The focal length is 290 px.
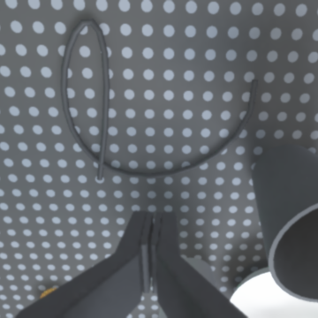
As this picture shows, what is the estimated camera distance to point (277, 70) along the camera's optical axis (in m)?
0.226

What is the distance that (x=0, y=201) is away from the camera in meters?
0.299

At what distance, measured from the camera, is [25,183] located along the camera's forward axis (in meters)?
0.288

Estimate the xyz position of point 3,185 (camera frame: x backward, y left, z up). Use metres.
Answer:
(-0.290, 0.149, -0.025)

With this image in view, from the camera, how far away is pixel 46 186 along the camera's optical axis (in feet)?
0.945

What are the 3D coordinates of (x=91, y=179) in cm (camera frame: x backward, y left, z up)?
(-28.2, 6.4, -2.0)

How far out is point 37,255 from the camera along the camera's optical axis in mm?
328

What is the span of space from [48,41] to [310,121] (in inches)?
8.88

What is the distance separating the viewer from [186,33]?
219 millimetres

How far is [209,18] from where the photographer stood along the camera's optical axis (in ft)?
0.701

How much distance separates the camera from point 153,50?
0.227m

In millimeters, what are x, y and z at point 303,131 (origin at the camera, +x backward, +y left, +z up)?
(-246, -129, 25)

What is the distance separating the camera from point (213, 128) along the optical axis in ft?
0.824
